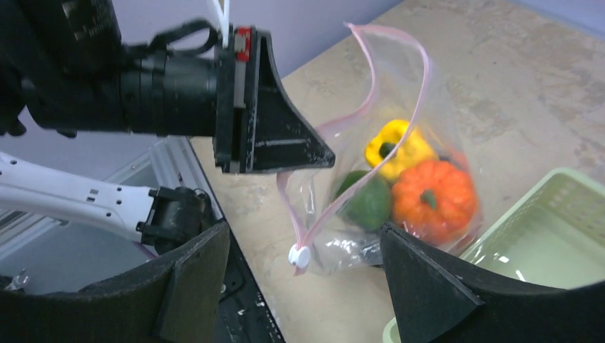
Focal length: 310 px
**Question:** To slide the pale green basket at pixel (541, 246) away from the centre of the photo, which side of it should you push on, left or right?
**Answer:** left

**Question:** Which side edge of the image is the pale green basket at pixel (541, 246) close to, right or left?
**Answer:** right

